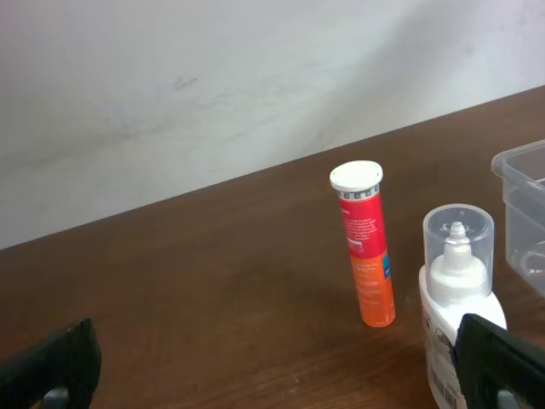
Question: What side-to-side motion aligns the claw with the white bottle at pixel <457, 294> in millimetres?
Answer: I'd say 87 mm to the right.

Question: what depth is the white bottle at pixel <457, 294> at
Use millimetres.
Answer: 180 mm.

Question: Please report the left/right offset of the white cap at pixel <355, 175> from the gripper. Use millimetres.
Answer: Should be 49 mm to the right.

Question: Would moving the gripper 70 mm in its pointing direction leave it still before the white cap at pixel <355, 175>?
Answer: Yes.

